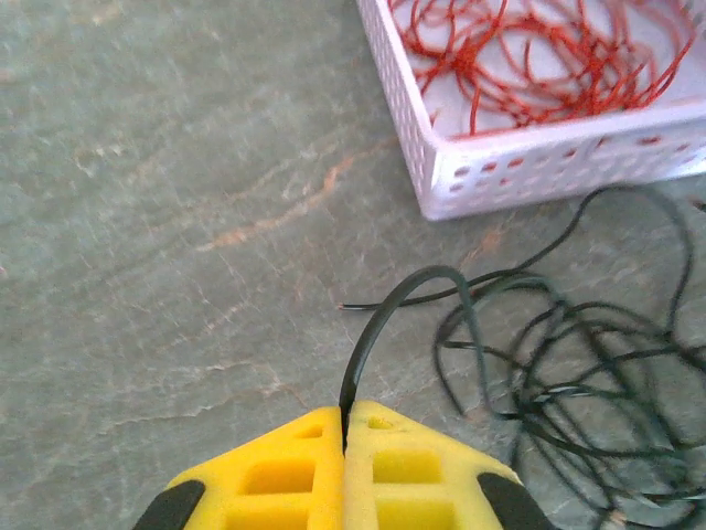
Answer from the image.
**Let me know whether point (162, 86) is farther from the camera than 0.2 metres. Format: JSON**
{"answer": true}

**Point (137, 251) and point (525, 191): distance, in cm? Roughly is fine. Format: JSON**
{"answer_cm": 25}

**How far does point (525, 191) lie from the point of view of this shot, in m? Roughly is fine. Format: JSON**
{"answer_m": 0.26}

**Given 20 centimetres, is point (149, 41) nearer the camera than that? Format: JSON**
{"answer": false}

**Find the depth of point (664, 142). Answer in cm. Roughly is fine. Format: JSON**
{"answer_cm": 23}

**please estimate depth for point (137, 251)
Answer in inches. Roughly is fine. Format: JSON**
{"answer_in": 11}

